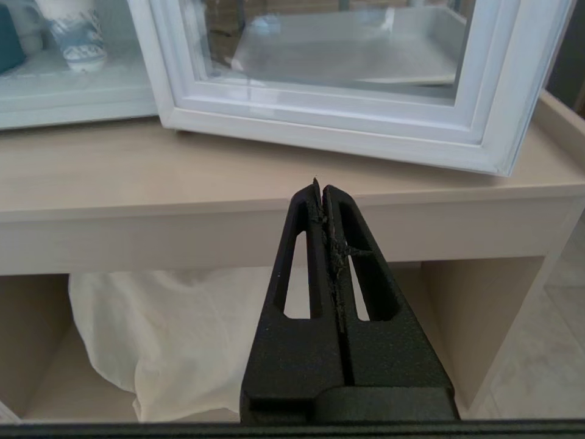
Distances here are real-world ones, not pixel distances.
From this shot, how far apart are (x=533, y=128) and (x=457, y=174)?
5.06 inches

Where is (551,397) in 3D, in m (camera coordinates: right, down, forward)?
(0.686, 0.473, 1.045)

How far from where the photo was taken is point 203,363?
679 millimetres

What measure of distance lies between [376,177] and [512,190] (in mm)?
123

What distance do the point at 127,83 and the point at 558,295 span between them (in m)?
1.37

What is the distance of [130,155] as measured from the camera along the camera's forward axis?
0.44 metres

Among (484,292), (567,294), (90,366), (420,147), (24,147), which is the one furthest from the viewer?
(567,294)

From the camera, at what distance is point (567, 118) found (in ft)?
1.29

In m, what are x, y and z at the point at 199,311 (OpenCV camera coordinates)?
(-0.150, 0.148, 0.634)

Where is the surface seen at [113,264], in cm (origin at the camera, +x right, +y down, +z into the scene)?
(-19.7, 4.9, 42.9)

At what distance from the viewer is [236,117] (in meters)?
0.41

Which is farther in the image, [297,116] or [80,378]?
[80,378]

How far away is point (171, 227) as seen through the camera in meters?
0.39

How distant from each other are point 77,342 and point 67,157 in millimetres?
531

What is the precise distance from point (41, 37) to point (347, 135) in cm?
50.9

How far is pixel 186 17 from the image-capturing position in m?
0.40

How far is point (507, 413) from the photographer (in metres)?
1.02

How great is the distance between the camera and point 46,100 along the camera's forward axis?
1.565ft

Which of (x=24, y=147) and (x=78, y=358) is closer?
(x=24, y=147)

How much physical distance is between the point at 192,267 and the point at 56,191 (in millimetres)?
158

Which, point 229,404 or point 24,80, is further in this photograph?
point 229,404

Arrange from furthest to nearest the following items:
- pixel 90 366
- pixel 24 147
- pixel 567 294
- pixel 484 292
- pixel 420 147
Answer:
pixel 567 294
pixel 90 366
pixel 484 292
pixel 24 147
pixel 420 147

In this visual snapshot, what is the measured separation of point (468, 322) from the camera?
0.66m
